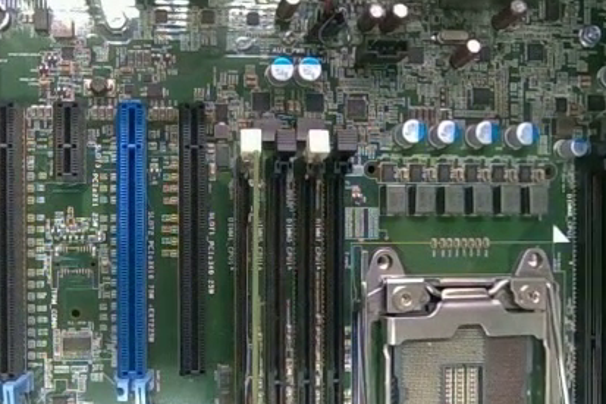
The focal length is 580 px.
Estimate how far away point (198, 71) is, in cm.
20.1
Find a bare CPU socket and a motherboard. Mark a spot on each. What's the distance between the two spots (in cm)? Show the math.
Bare CPU socket: at (464, 384), depth ≈ 20.5 cm
Motherboard: at (88, 275), depth ≈ 19.8 cm
Offset across the image ≈ 13.8 cm
Depth offset = 20.5 − 19.8 = 0.7 cm
Total distance = √(offset across the image² + depth offset²) = √(13.8² + 0.7²) = 13.8 cm
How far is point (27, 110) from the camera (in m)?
0.196
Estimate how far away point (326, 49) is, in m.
0.204
